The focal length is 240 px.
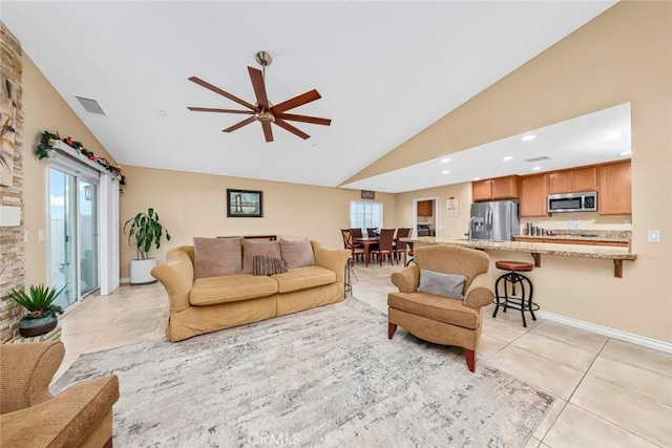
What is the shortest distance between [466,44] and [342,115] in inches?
68.6

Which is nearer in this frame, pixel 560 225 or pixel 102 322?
pixel 102 322

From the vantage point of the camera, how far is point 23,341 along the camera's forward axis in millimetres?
1866

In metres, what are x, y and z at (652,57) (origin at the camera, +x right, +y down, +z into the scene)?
(2.84, -1.50, 2.13)

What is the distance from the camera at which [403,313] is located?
2266 mm

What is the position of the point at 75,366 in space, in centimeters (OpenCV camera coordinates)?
(-211, 115, 191)

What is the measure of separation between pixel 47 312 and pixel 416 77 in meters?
4.51

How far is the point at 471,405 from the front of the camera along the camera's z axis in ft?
4.99

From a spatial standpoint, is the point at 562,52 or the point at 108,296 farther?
the point at 108,296

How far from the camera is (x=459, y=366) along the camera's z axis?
75.9 inches

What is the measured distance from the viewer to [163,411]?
4.85ft

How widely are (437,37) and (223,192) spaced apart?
4.85 metres

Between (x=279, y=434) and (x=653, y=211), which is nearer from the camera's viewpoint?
(x=279, y=434)

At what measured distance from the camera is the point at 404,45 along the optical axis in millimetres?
2574

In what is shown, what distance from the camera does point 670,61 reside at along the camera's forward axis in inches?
80.3

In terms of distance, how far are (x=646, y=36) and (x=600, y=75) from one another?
350 mm

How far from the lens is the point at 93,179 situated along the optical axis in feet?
12.1

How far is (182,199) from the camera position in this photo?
501 cm

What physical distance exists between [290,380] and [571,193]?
18.6 ft

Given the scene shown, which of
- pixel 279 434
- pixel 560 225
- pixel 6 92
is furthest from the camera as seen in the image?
pixel 560 225

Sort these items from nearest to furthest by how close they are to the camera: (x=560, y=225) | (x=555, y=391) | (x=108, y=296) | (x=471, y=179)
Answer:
(x=555, y=391) < (x=108, y=296) < (x=560, y=225) < (x=471, y=179)

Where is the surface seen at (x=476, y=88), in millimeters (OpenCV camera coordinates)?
(1968, -1902, 3326)

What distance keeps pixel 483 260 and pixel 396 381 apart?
1.44 meters
